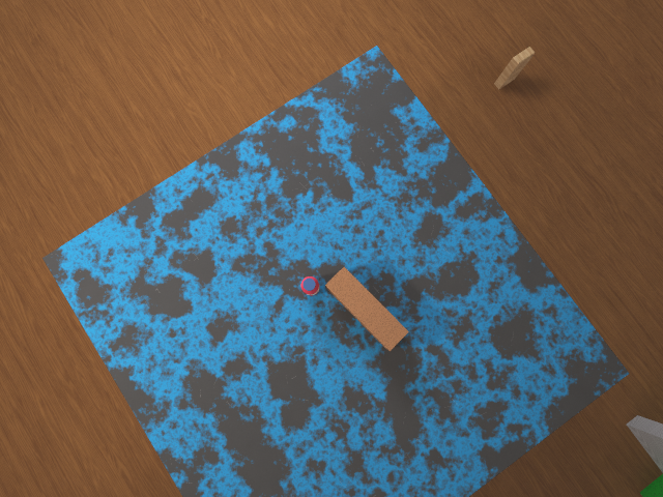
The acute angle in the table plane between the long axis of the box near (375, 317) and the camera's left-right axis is 45 degrees.
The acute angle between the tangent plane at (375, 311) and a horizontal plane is 0 degrees.
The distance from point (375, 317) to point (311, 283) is 0.178 metres.
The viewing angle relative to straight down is 9 degrees.
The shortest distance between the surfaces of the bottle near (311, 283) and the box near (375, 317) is 0.016 metres.
